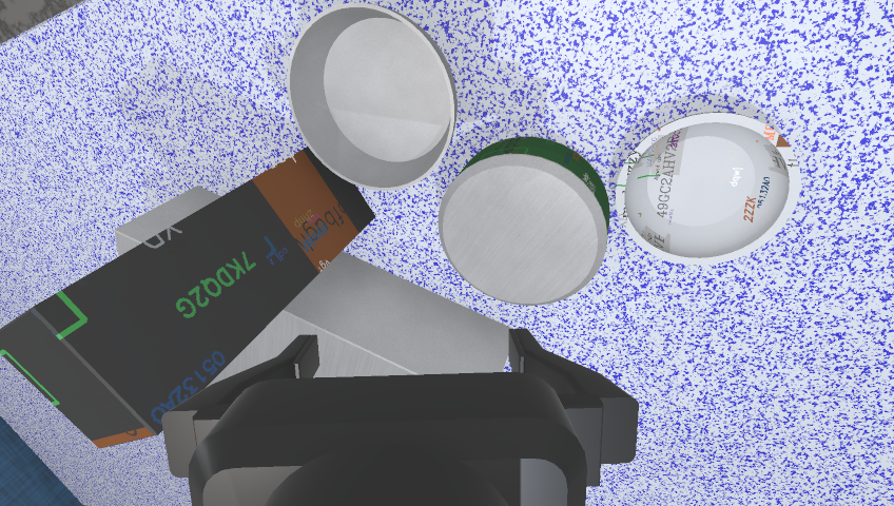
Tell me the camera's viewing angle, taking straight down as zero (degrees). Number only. 36
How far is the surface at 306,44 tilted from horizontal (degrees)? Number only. 78
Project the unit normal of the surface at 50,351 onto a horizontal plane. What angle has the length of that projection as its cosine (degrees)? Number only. 90
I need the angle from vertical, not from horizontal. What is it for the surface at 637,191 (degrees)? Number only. 46
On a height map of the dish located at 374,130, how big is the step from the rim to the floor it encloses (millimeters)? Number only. 22
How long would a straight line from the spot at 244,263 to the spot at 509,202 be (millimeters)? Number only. 124
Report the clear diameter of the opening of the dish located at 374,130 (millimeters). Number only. 86
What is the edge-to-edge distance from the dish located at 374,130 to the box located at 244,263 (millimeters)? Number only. 9
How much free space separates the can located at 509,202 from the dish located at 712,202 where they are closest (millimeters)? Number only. 4
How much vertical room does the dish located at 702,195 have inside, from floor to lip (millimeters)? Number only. 14
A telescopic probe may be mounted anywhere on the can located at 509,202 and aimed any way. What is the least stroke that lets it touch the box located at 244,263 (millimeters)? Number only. 54
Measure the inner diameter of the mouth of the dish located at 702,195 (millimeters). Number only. 66
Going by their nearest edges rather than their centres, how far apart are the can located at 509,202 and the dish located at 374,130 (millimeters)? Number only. 11
